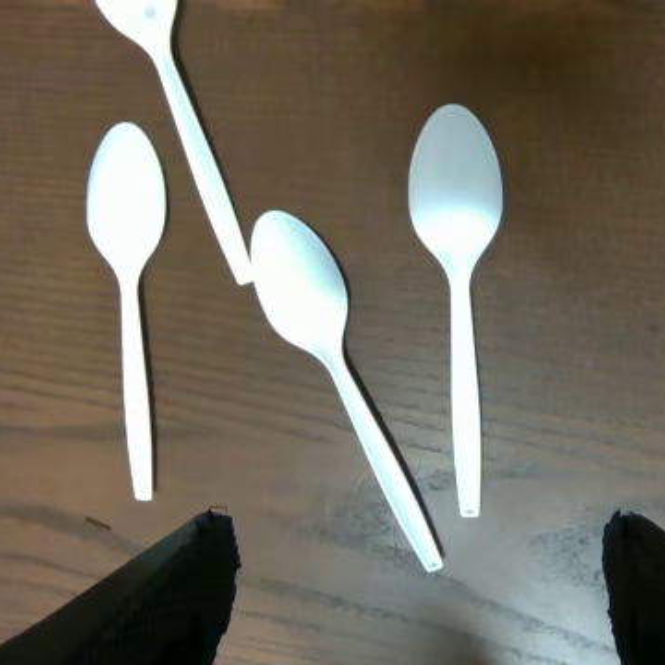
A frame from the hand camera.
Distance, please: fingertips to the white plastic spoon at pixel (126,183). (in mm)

I estimate 229 mm.

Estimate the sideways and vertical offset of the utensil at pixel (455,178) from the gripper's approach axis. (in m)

The gripper should go 0.017 m to the right and 0.022 m up.

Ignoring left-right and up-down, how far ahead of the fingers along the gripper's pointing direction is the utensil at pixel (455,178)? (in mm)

172 mm ahead.

